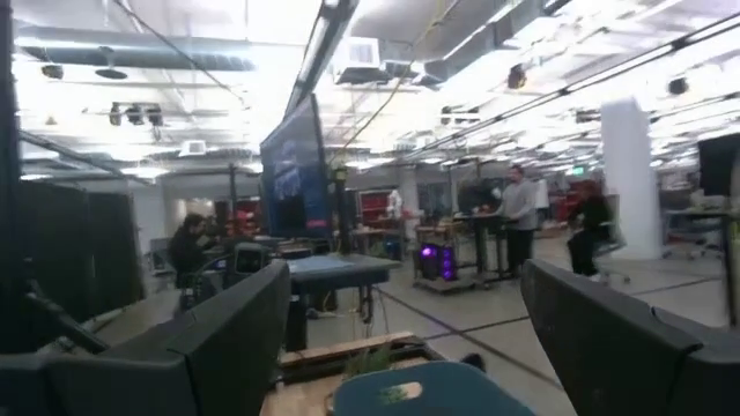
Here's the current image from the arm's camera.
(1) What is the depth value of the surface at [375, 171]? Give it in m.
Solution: 5.14 m
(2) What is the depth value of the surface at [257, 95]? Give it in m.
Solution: 4.36 m
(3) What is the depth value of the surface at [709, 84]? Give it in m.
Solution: 4.30 m
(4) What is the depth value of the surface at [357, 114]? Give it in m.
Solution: 4.97 m
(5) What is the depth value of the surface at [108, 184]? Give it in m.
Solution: 4.30 m
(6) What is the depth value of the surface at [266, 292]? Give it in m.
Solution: 0.09 m
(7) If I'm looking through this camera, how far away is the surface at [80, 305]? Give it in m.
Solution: 3.53 m
